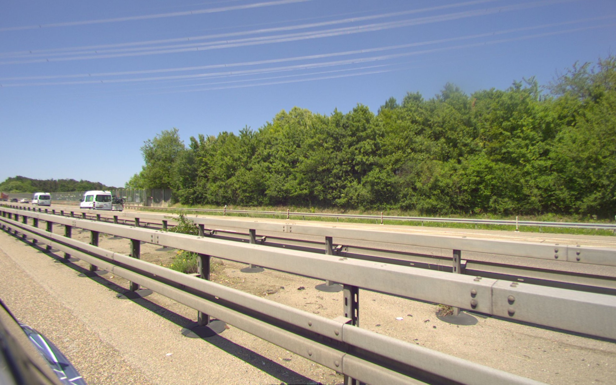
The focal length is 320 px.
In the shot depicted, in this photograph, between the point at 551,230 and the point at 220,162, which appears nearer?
the point at 551,230

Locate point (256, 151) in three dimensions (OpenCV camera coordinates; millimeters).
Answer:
(-6657, -5627, 46041)

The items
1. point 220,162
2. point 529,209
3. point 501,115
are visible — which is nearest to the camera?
point 529,209

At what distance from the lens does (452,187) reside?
96.5 feet

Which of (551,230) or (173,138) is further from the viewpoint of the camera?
(173,138)

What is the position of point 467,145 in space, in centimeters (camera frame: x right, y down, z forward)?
(1583, -428, 3080)

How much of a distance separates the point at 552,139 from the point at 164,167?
5508 cm

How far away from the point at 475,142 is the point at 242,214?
26.4 meters

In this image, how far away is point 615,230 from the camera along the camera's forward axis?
21373mm

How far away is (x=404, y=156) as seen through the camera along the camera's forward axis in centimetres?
3493

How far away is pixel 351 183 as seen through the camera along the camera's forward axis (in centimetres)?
3662

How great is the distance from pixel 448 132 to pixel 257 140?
2684 cm

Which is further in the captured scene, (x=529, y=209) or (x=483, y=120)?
(x=483, y=120)

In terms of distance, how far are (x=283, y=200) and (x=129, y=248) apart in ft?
104

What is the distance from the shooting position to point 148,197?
6061 cm

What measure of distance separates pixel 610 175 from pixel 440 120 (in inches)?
619

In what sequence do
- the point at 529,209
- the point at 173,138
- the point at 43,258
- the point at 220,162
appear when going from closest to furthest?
the point at 43,258 → the point at 529,209 → the point at 220,162 → the point at 173,138

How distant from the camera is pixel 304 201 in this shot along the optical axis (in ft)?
130

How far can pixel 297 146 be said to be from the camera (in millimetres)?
41958

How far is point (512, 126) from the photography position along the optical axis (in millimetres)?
29089

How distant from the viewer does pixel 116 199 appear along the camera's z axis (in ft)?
119

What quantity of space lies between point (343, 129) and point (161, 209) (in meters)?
37.2

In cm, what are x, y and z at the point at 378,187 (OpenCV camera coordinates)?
(777, -35, 3306)
